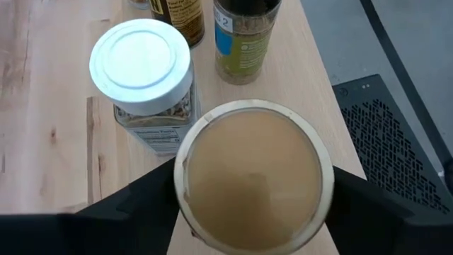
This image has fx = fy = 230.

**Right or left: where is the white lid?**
left

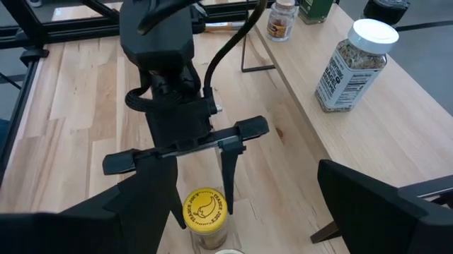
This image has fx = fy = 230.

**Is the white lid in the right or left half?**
right

